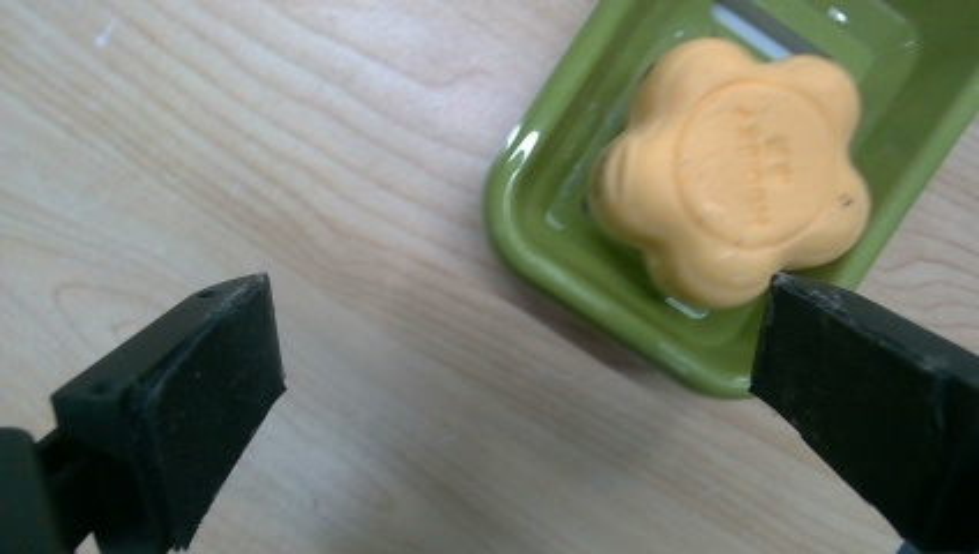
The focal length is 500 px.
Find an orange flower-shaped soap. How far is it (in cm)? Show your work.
Position in the image: (733, 167)
Edges: (603, 152), (870, 204)
Apparent size = sqrt((870 - 603)**2 + (204 - 152)**2) = 272 px
Physical size ~ 6.3 cm
Depth = focal length * physical size / apparent size = 500 * 6.3 / 272 = 11.6 cm
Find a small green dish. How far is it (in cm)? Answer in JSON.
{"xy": [543, 248], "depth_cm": 12.3}
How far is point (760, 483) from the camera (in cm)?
16.2
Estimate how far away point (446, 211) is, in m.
0.156
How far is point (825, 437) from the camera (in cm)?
7.6
